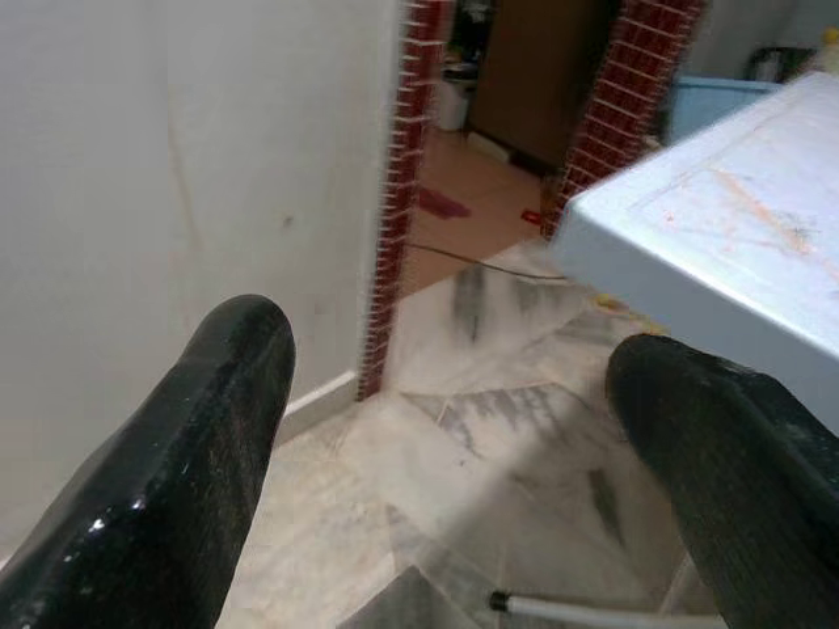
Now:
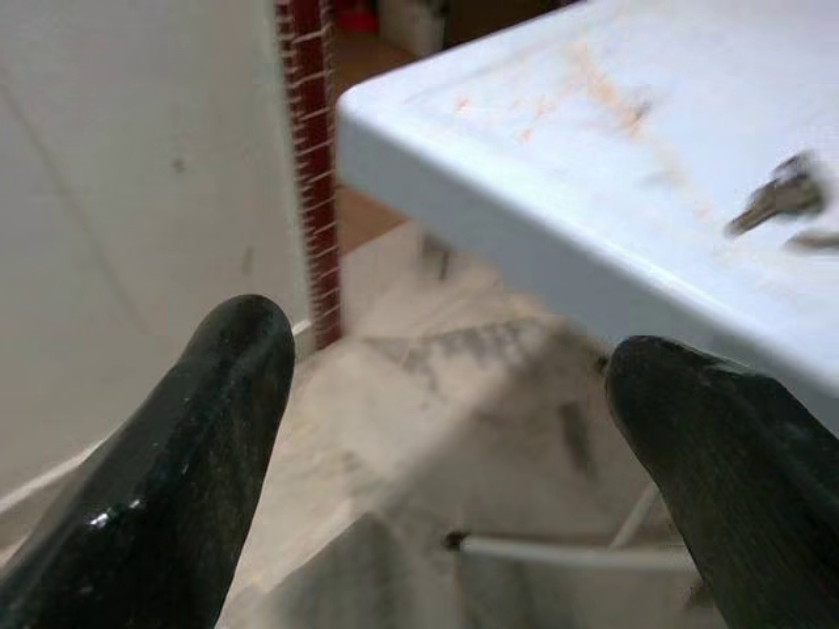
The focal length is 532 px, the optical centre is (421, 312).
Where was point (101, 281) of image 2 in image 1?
[198, 322]
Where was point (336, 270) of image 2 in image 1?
[389, 326]
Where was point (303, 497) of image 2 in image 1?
[347, 548]
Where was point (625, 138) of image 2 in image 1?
[800, 258]
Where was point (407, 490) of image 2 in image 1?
[448, 547]
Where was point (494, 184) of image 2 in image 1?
[732, 291]
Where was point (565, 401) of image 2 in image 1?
[593, 466]
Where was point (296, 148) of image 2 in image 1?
[385, 214]
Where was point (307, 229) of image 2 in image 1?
[375, 287]
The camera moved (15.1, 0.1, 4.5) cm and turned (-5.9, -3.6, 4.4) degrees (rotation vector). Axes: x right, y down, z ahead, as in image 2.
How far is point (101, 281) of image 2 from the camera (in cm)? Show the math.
Same point in image 1: (198, 322)
Lens distortion: small
Corrected for the turn = (198, 322) rotated by (5.9, 3.6, -4.4) degrees = (235, 283)
Disparity in x = 235 − 101 = 134 px
Pixels from centre = 235 − 421 = -186 px
Depth = (focal length × move right − pixels from centre × move ahead) ÷ disparity = (532 × 15.1 − (-186) × 4.5) ÷ 134 = (8033.2 − (-837)) ÷ 134 = 8870.2 ÷ 134 = 66.2 cm
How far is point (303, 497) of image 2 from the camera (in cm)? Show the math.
Same point in image 1: (347, 548)
Lens distortion: small
Corrected for the turn = (347, 548) rotated by (5.9, 3.6, -4.4) degrees = (398, 487)
Disparity in x = 398 − 303 = 95 px
Pixels from centre = 398 − 421 = -23 px
Depth = (focal length × move right − pixels from centre × move ahead) ÷ disparity = (532 × 15.1 − (-23) × 4.5) ÷ 95 = (8033.2 − (-103.5)) ÷ 95 = 8136.7 ÷ 95 = 85.6 cm
